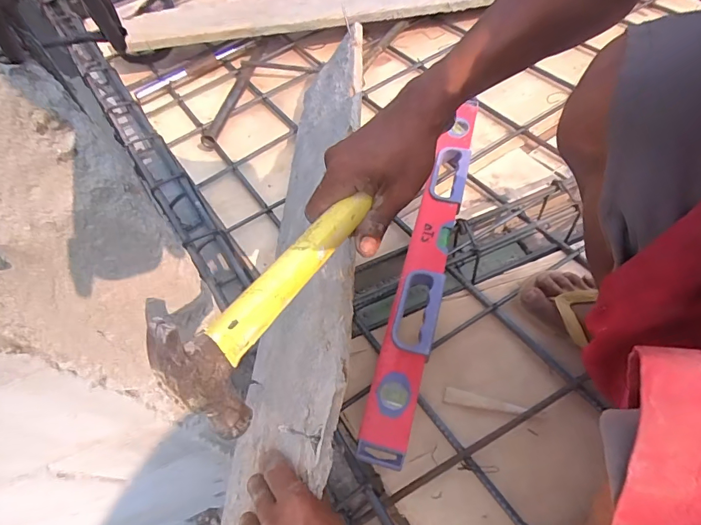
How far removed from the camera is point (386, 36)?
38.57 inches

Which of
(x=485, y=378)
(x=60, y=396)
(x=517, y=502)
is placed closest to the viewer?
(x=60, y=396)

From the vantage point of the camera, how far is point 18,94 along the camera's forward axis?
198mm

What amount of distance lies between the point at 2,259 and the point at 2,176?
5.4 centimetres

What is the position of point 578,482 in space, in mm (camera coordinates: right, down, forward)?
(270, 260, 494)

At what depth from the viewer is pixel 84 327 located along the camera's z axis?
12.65 inches

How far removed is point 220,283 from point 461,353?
42.0 centimetres

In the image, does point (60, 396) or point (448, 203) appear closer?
point (60, 396)

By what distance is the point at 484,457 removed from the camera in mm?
487

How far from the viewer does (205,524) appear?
1.099 m

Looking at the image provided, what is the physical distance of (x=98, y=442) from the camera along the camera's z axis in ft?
1.624

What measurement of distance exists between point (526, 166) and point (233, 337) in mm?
697

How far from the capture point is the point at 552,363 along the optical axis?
549 millimetres

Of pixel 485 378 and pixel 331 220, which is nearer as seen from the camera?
pixel 331 220

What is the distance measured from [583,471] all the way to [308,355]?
1.234 feet

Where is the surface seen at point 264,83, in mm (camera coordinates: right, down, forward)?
(-203, -423, 987)

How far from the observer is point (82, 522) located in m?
0.737

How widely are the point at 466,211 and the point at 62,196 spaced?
606 mm

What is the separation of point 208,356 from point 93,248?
0.111 meters

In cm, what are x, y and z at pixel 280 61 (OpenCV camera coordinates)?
(-16.2, -46.9, 97.3)

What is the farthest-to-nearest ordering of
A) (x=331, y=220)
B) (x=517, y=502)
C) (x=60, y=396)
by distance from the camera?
(x=517, y=502), (x=60, y=396), (x=331, y=220)

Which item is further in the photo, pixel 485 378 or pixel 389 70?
pixel 389 70

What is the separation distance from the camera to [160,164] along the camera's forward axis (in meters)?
0.909
